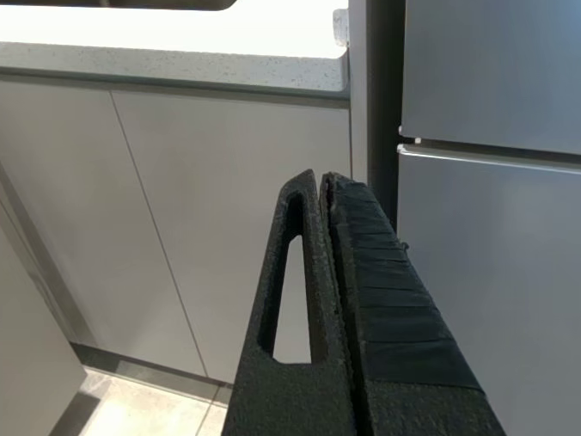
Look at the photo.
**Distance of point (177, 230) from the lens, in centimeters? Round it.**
83 cm

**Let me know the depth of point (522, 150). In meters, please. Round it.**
0.49 m

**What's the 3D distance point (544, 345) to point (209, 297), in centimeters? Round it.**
52 cm

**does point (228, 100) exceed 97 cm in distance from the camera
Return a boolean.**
false

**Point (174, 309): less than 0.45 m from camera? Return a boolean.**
false

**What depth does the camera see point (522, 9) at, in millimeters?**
409 mm

